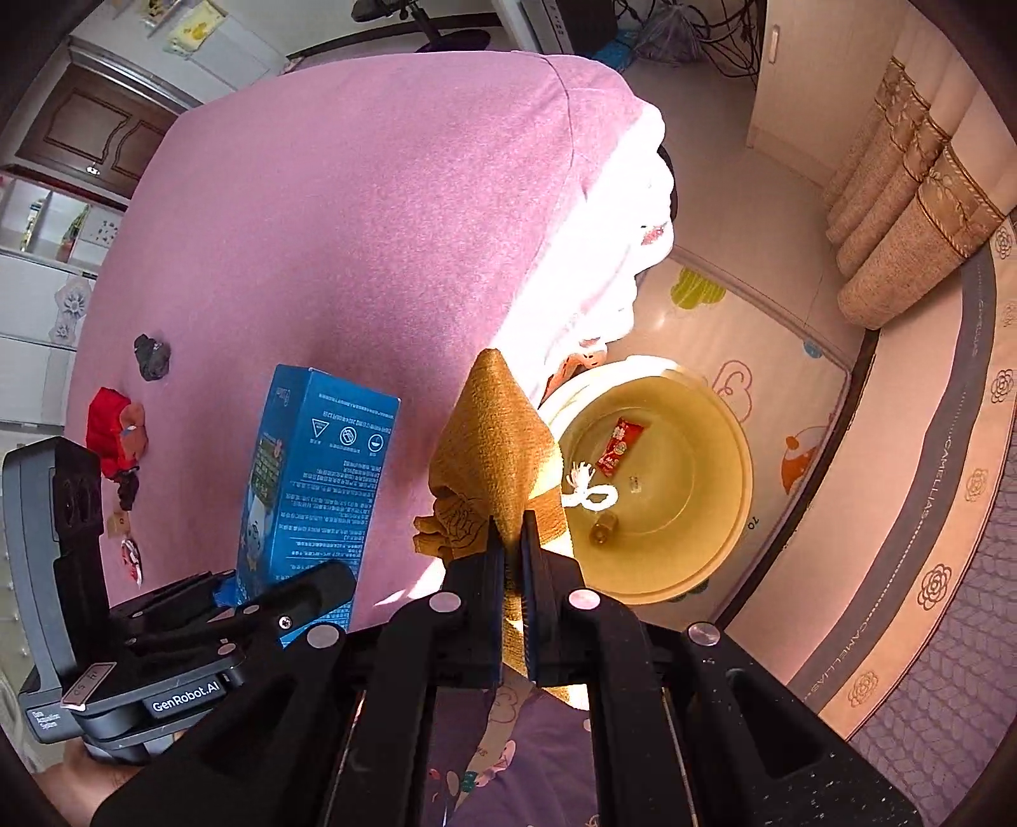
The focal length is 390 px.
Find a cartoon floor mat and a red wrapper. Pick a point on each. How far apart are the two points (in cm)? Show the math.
Cartoon floor mat: pixel (763, 344), depth ≈ 60.6 cm
Red wrapper: pixel (620, 446), depth ≈ 68.1 cm
Gap across the image ≈ 33.3 cm
Depth gap = 68.1 - 60.6 = 7.5 cm
Total distance = √(gap across the image² + depth gap²) = √(33.3² + 7.5²) = 34.1 cm
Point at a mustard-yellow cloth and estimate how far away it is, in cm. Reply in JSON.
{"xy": [496, 446], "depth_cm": 12.8}
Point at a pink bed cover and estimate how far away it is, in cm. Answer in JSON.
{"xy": [356, 242], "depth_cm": 24.4}
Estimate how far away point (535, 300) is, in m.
0.293
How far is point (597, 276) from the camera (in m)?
0.336
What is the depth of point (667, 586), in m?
0.432
